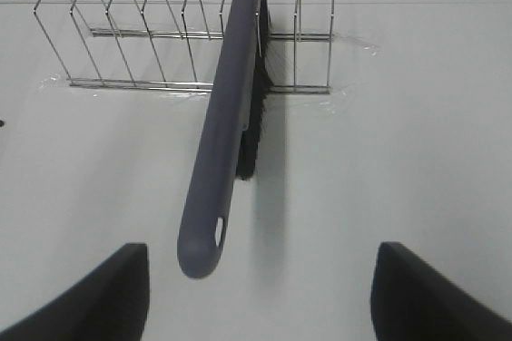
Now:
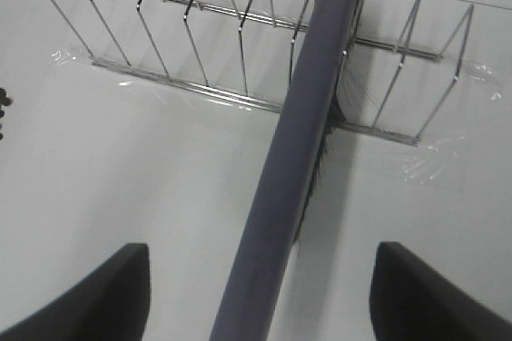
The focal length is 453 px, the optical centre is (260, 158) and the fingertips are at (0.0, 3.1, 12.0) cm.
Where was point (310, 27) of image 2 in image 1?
[231, 7]
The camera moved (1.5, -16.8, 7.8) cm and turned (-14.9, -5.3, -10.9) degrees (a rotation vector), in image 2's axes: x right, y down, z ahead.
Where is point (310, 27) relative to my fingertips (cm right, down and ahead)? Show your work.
Same point in image 1: (231, 7)
Lens distortion: small
With the camera's turn undone = (231, 7) rotated by (14.9, 5.3, 10.9) degrees = (317, -139)
Parallax in y = -139 - 27 = -166 px
Pixels from centre = -139 - 158 = -297 px
Depth = (focal length * move down - pixels from centre * move ahead) / parallax = (453 * (-16.8) - (-297) * 7.8) / (-166) = (-7610.4 - (-2316.6)) / (-166) = -5293.8 / (-166) = 31.9 cm
Right of the camera = (x - centre x) * depth / focal length = (310 - 260) * 31.9 / 453 = 3.5 cm
Down from the camera = (y - centre y) * depth / focal length = (27 - 158) * 31.9 / 453 = -9.2 cm
From the fingertips = (right, down, depth) - fingertips = (3.5, -9.2, 31.9) - (0.0, 3.1, 12.0) = (3.5, -12.3, 19.9) cm
Between the fingers? no
